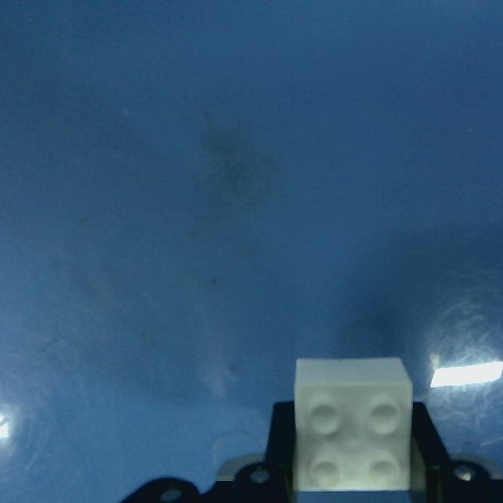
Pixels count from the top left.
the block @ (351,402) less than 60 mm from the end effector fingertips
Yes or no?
yes
